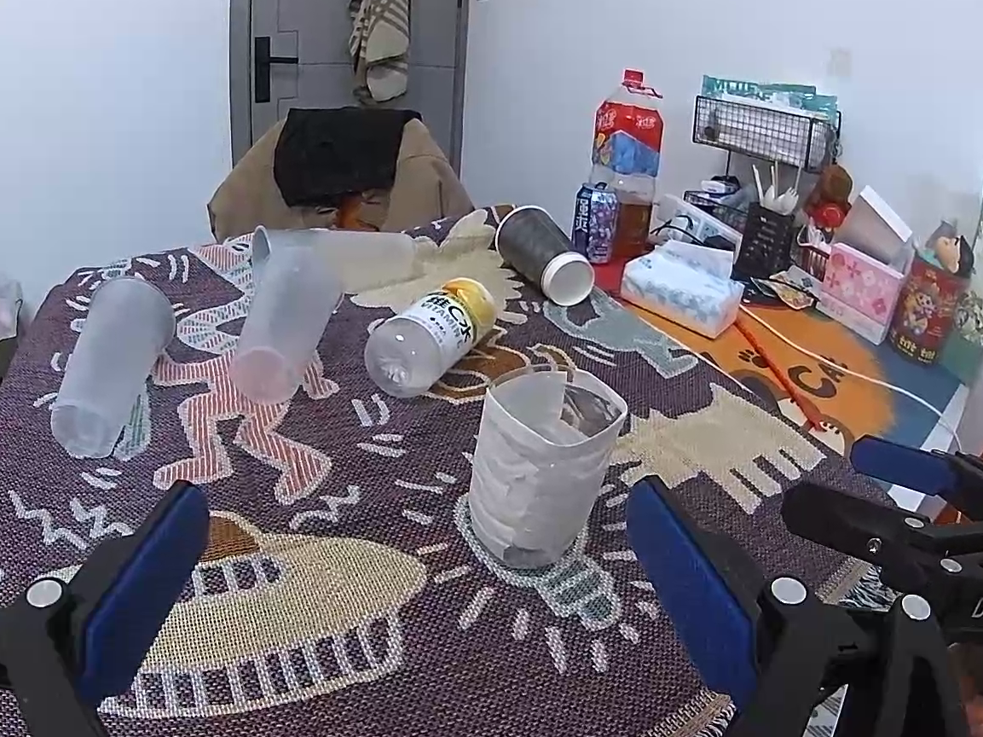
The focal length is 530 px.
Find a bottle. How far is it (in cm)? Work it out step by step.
Position in the image: (407, 353)
Edge pixels: (411, 305), (450, 367)
Size in the image = sqrt((450 - 411)**2 + (367 - 305)**2) = 73 px
Physical size ~ 5.9 cm
Depth = focal length * physical size / size in the image = 530 * 5.9 / 73 = 42.8 cm
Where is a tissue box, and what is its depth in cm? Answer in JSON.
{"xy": [858, 292], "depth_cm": 57.6}
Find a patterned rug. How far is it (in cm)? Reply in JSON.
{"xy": [355, 704], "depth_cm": 19.9}
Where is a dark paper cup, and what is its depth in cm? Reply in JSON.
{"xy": [531, 241], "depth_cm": 61.8}
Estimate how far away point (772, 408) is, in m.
0.393
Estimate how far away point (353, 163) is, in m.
1.107
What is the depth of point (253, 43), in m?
1.534
